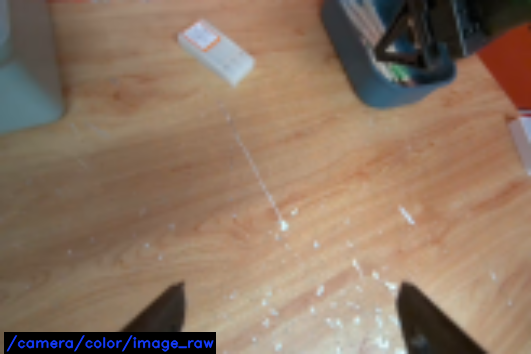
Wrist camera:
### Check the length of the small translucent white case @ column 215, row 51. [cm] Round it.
10 centimeters.

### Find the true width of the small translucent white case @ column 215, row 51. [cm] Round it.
5 centimeters.

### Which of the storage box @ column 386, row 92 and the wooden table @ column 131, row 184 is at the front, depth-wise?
The wooden table.

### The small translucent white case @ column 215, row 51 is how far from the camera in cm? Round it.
32 centimeters.

